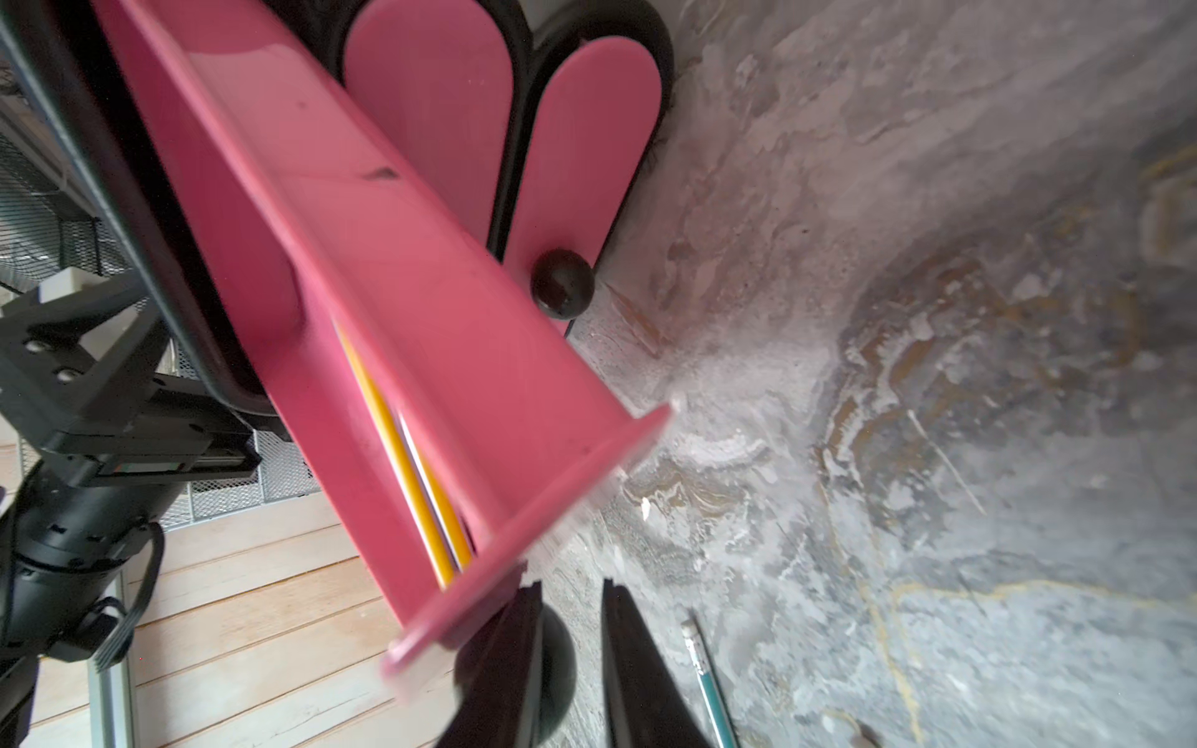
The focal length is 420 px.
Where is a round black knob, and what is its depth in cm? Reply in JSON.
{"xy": [563, 276], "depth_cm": 17.2}
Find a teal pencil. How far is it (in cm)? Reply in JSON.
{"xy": [717, 715], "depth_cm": 6.2}
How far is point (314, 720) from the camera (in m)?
0.57
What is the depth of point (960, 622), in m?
0.11
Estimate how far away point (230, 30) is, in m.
0.09
